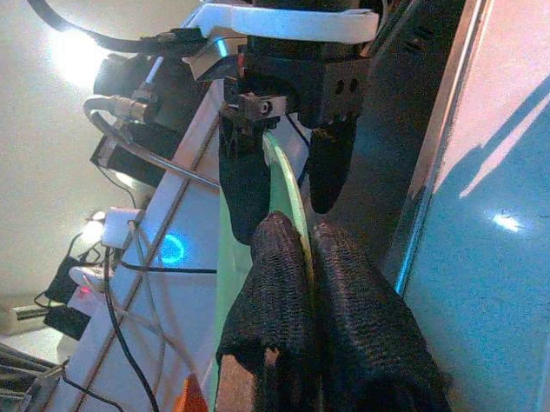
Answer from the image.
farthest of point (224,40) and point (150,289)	point (150,289)
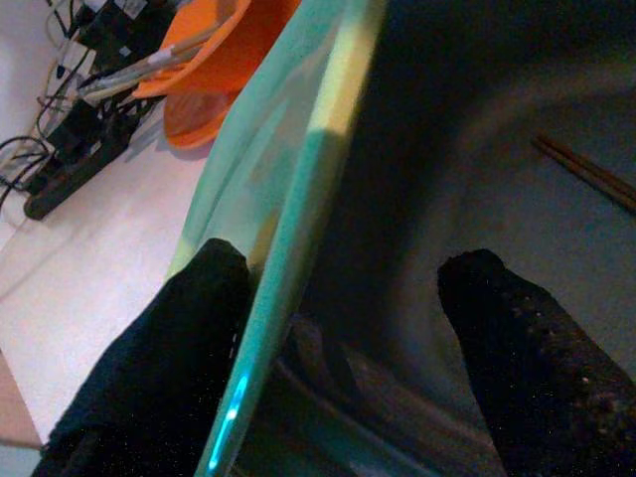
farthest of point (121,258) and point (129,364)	point (121,258)
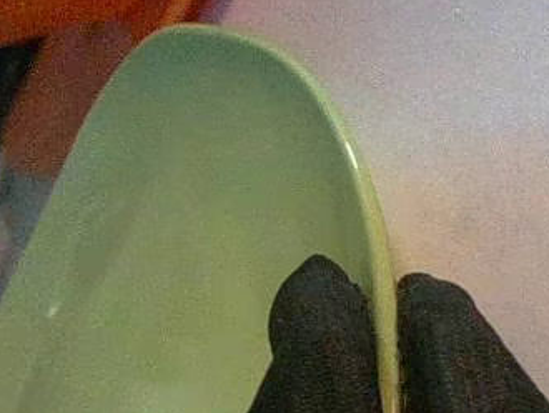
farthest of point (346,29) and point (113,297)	point (113,297)
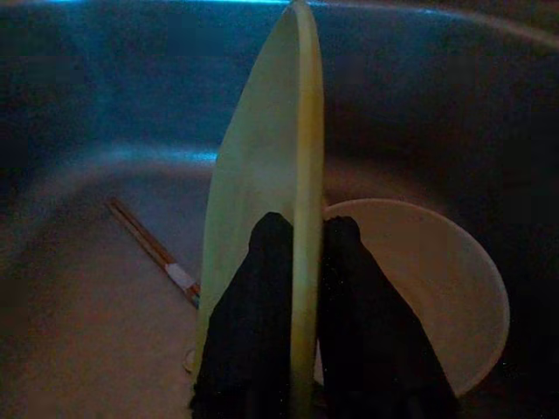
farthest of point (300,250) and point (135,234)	point (135,234)
